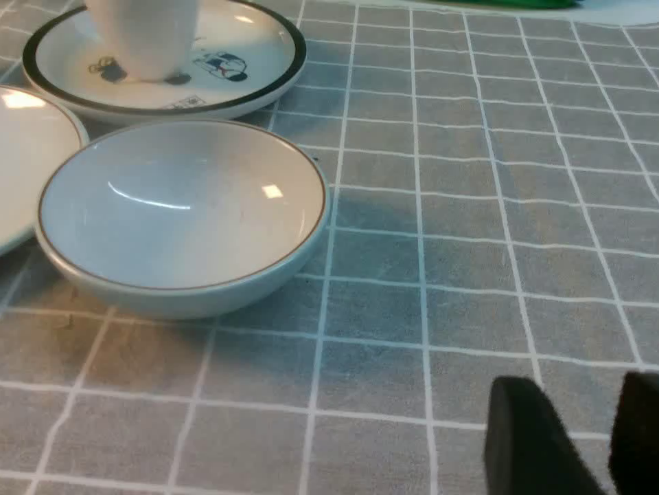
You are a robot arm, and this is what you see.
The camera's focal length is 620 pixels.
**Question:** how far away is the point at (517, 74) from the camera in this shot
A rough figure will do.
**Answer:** Depth: 46 cm.

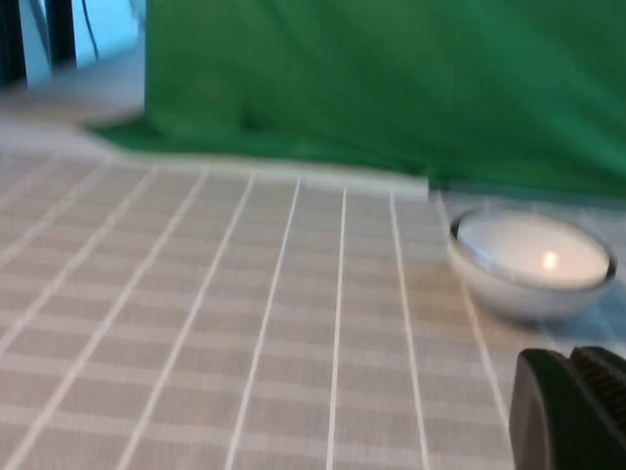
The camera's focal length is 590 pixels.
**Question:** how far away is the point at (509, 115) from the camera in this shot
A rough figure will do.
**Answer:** Depth: 63 cm.

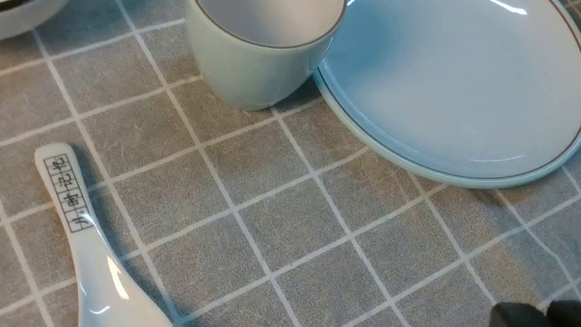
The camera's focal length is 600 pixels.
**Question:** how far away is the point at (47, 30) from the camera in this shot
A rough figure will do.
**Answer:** Depth: 33 cm.

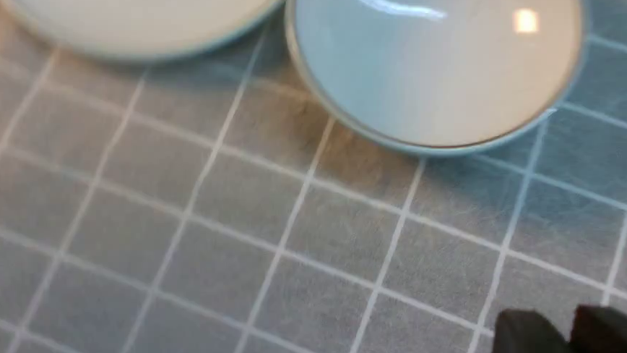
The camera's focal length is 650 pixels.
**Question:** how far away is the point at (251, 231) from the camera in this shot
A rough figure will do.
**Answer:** Depth: 30 cm.

